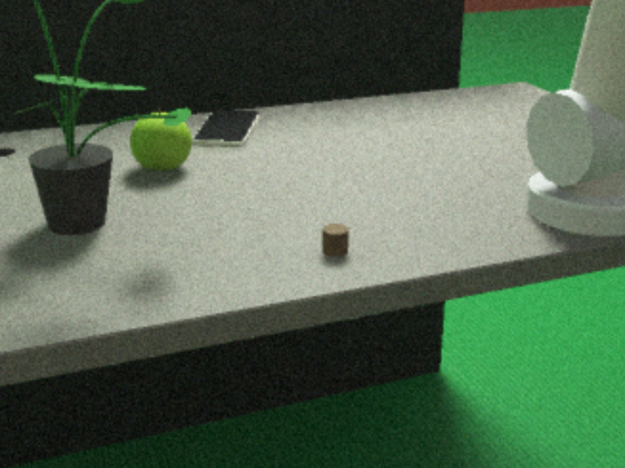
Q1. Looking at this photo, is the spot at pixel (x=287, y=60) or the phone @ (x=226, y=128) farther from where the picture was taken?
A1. The spot at pixel (x=287, y=60)

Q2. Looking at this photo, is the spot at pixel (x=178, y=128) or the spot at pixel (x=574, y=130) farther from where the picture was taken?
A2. The spot at pixel (x=178, y=128)

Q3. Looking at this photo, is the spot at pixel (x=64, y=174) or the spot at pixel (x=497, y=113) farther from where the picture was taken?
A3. The spot at pixel (x=497, y=113)

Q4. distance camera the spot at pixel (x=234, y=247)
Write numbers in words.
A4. Eighty-seven centimetres

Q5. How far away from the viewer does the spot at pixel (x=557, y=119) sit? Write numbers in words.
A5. Eighty-nine centimetres

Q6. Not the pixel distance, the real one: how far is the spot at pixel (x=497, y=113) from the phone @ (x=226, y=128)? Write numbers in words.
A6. Forty-two centimetres

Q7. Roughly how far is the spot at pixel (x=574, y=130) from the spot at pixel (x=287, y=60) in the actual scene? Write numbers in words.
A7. Seventy-eight centimetres

